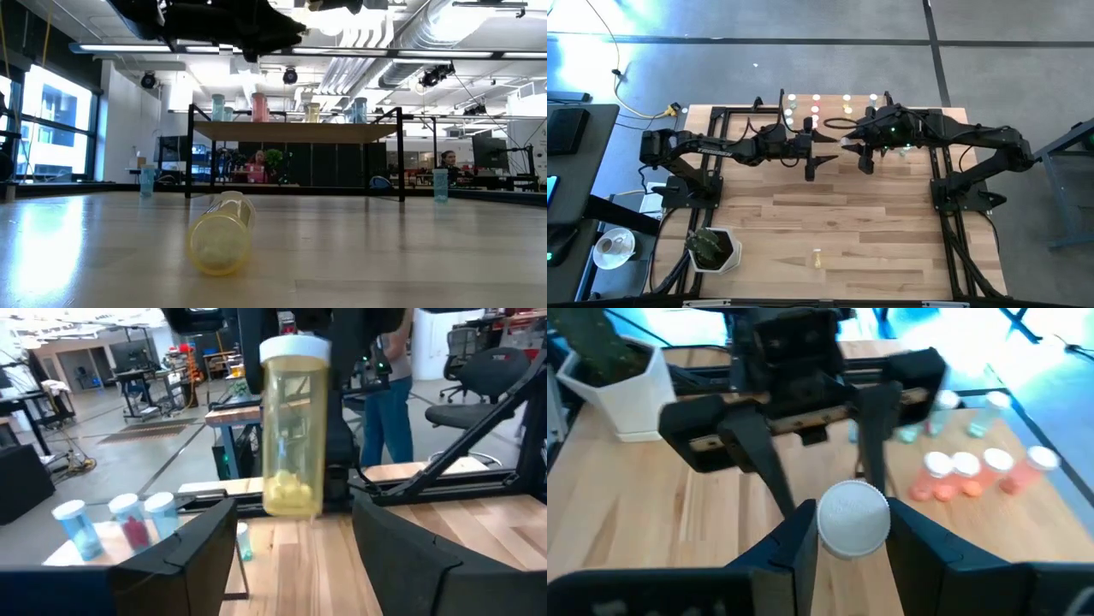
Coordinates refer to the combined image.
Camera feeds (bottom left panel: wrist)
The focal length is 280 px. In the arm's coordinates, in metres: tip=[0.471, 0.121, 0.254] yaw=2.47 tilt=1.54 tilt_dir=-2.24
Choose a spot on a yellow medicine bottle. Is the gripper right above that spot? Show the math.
Yellow medicine bottle: pixel (294, 429)
Going straight down, the gripper lands at: (300, 512)
Error right in the picture ≈ 0.002 m
Error up in the picture ≈ 0.012 m
Picture right, in the arm's axes = (cos(yaw), sin(yaw)) = (cos(2.47), sin(2.47)) = (-0.783, 0.622)
Picture up, in the arm's axes = (-sin(yaw), cos(yaw)) = (-0.622, -0.783)
Move = error right × picture right + error up × picture up = 0.002 × (-0.783, 0.622) + 0.012 × (-0.622, -0.783) = (-0.009, -0.008) m
Target = tip + move = (0.471, 0.121) + (-0.009, -0.008) = (0.462, 0.113) m
Distance to move = √((-0.009)² + (-0.008)²) = 0.012 m
Lined up (within 0.02 m)? 0.012 < 0.02, so yes
